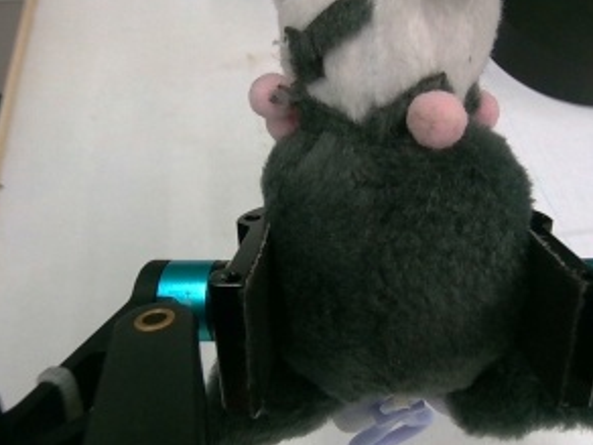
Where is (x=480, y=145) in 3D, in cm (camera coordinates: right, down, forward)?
(2.8, -1.2, 6.4)

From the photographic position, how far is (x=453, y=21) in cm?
6.2

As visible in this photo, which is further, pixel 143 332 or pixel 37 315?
pixel 37 315

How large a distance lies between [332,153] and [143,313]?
1.47 inches

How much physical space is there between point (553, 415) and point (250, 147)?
21.5 centimetres

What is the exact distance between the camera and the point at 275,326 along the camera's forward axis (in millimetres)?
77

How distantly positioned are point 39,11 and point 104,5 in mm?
42

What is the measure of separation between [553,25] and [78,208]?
0.345m

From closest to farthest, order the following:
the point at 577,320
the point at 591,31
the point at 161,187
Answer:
the point at 577,320 → the point at 161,187 → the point at 591,31

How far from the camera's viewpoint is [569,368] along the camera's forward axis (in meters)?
0.065

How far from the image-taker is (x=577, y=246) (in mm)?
226

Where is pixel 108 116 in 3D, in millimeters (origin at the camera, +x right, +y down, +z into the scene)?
(-110, -63, 273)

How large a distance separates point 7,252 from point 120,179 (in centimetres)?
6.4

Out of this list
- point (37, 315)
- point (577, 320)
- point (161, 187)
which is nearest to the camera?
point (577, 320)

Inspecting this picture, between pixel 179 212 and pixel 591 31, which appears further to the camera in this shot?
pixel 591 31

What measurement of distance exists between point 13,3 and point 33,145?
4.447 ft

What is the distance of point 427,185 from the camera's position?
0.062 metres

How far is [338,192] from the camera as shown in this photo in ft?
0.212

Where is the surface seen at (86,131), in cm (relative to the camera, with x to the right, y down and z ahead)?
(-12.1, -5.3, 26.8)

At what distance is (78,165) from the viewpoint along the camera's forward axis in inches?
10.11

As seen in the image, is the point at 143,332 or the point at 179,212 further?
the point at 179,212

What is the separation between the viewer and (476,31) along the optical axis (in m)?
0.064

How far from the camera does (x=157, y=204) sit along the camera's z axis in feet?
0.800
